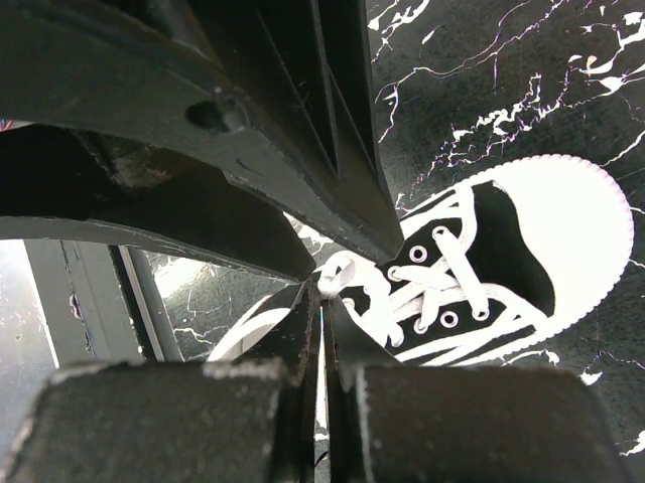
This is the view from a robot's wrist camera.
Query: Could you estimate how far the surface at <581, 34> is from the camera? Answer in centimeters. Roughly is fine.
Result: 22 cm.
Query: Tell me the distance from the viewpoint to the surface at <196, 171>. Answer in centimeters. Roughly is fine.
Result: 12 cm.
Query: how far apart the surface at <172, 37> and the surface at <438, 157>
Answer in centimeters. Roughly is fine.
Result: 22 cm.
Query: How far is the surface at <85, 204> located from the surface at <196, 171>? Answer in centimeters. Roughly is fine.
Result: 3 cm.
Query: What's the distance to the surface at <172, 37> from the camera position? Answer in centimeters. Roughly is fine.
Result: 5 cm.
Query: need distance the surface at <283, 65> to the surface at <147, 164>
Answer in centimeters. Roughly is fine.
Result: 5 cm.
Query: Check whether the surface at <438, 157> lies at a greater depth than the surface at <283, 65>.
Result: Yes.
